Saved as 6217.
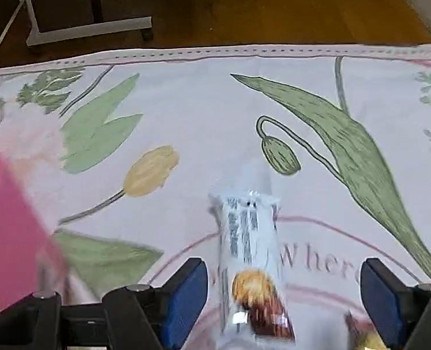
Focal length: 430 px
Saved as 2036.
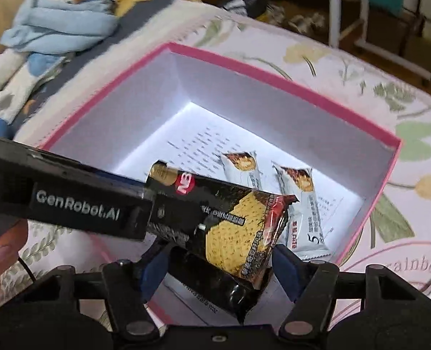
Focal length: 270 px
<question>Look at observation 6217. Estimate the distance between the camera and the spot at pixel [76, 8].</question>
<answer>124.3cm</answer>
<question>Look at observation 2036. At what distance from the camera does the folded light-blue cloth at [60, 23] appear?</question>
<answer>55.8cm</answer>
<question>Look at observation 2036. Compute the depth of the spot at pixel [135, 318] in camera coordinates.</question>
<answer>5.9cm</answer>
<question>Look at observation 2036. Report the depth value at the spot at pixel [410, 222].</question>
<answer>22.9cm</answer>
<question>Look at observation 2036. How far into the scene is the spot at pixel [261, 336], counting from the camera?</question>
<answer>5.3cm</answer>
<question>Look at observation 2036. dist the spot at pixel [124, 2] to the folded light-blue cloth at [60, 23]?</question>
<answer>28.3cm</answer>
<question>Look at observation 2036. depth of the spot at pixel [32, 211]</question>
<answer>8.1cm</answer>
